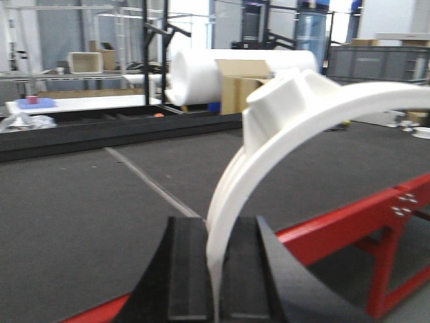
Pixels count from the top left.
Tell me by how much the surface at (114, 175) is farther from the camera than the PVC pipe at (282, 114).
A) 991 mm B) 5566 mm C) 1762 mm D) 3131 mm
A
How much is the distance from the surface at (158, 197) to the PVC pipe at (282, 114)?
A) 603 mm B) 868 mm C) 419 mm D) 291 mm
B
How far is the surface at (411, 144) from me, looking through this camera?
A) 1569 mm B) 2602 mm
A
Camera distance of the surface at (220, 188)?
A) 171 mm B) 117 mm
B
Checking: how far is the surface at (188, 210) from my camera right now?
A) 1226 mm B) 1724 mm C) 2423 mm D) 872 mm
D
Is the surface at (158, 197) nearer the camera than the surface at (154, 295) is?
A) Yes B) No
B
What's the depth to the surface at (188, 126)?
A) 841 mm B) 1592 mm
B
